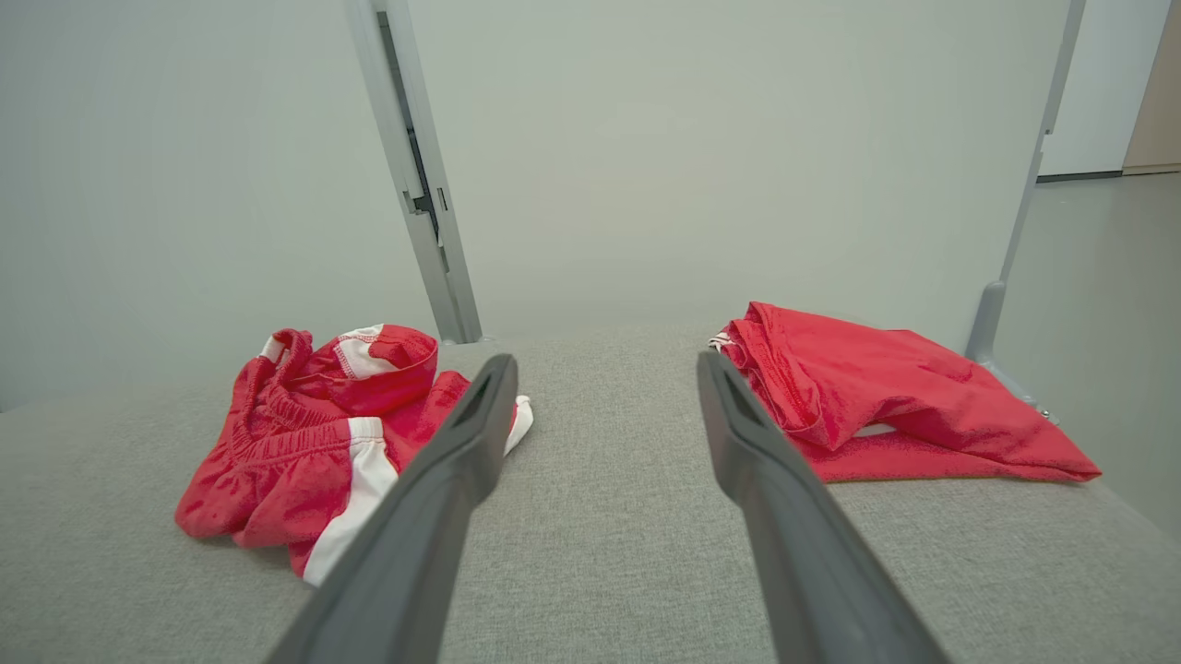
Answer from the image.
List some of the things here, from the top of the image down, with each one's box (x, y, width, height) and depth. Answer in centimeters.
- folded red cloth: [711, 302, 389, 179], 28.3 cm
- folded red cloth: [174, 325, 296, 260], 25.2 cm

